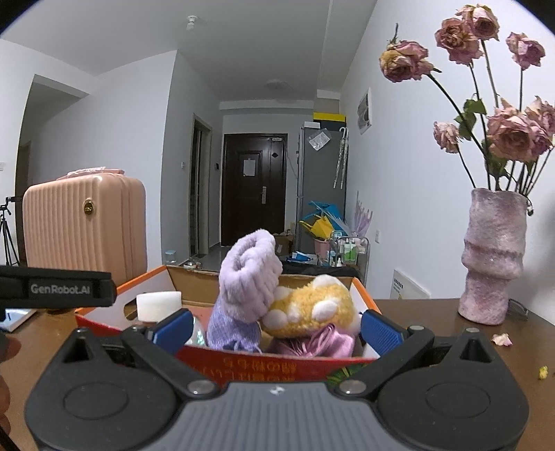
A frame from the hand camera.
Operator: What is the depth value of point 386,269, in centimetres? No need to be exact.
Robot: About 150 cm
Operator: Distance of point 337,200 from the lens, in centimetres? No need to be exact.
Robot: About 286 cm
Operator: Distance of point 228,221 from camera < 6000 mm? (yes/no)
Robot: Yes
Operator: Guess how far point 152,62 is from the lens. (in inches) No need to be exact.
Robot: About 85 in
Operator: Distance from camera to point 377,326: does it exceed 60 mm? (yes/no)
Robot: Yes
